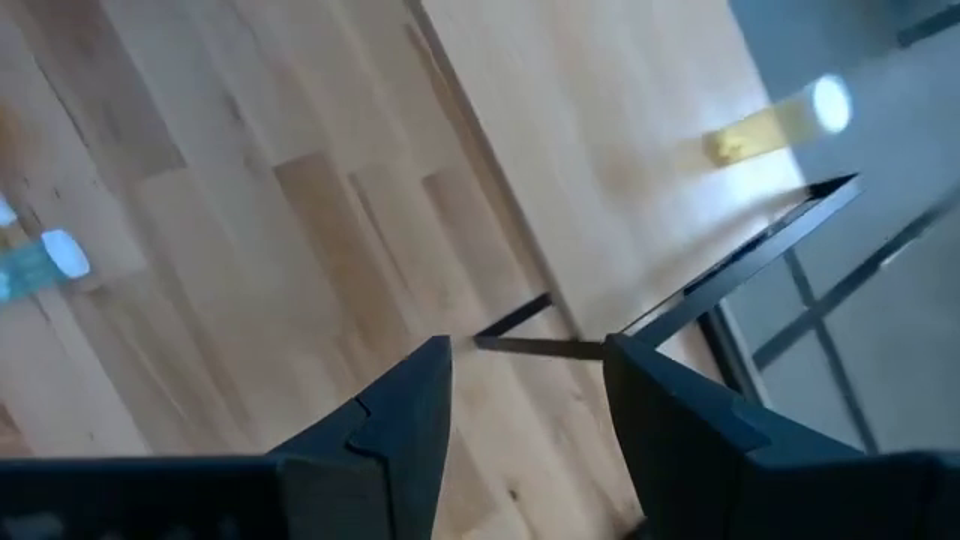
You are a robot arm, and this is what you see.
Query: The pale yellow bottle @ x=812, y=114: offset from the fingertips, in the hand frame? Reply in plain English.
Result: My fingers reach the pale yellow bottle @ x=812, y=114 once I move 0.139 meters to the right, 0.045 meters up and 0.140 meters forward.
Query: How far is the white cap @ x=65, y=249 from the end of the gripper fingers? Reply in plain English.
Result: The white cap @ x=65, y=249 lies roughly 0.292 meters from the fingertips.
